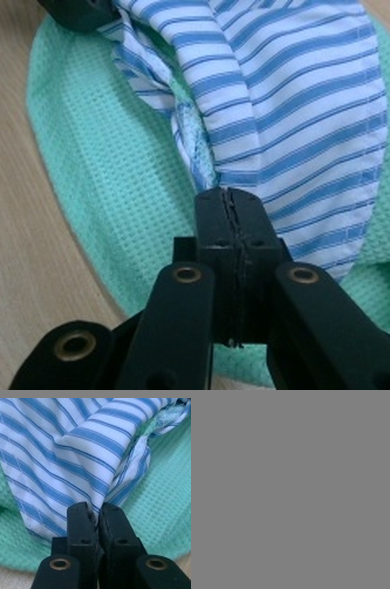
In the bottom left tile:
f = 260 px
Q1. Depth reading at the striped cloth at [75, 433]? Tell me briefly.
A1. Roughly 10.4 centimetres from the viewpoint.

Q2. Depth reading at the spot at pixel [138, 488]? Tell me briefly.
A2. Roughly 13.5 centimetres from the viewpoint.

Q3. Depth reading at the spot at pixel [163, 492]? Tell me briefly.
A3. Roughly 13.6 centimetres from the viewpoint.

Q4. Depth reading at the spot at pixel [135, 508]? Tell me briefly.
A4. Roughly 13.0 centimetres from the viewpoint.

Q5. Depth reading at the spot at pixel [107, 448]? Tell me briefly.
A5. Roughly 9.9 centimetres from the viewpoint.

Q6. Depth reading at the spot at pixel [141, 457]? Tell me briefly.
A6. Roughly 11.0 centimetres from the viewpoint.

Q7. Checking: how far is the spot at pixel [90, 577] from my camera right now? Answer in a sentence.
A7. It's 7.4 centimetres away.

